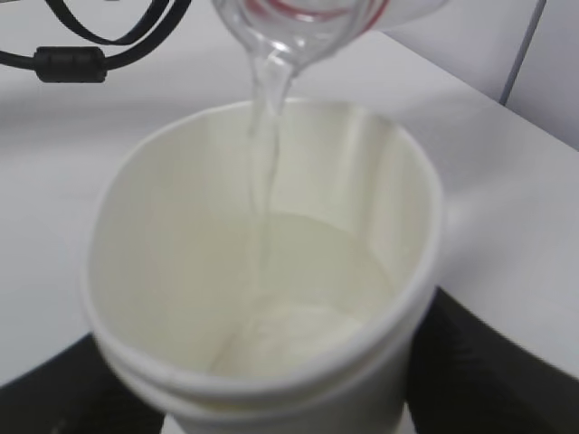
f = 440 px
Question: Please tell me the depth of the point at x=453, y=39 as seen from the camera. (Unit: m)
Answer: Approx. 0.421 m

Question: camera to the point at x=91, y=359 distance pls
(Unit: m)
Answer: Approx. 0.076 m

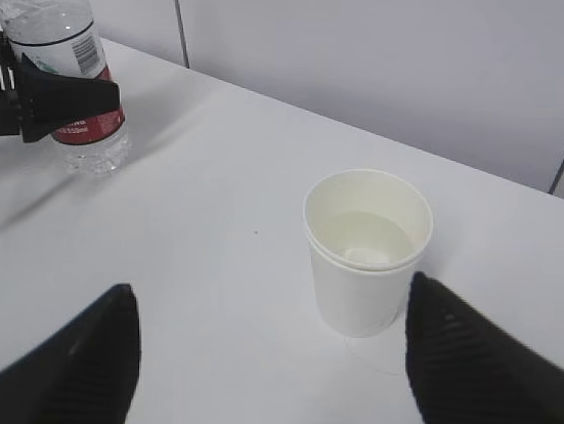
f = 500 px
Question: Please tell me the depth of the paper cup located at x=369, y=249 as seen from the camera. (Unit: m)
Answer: Approx. 0.355 m

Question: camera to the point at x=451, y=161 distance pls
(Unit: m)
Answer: Approx. 0.451 m

